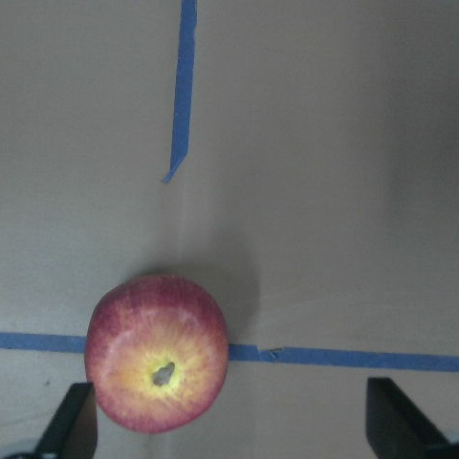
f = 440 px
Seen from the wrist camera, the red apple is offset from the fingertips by 0.030 m to the left.
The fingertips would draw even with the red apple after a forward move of 0.047 m.
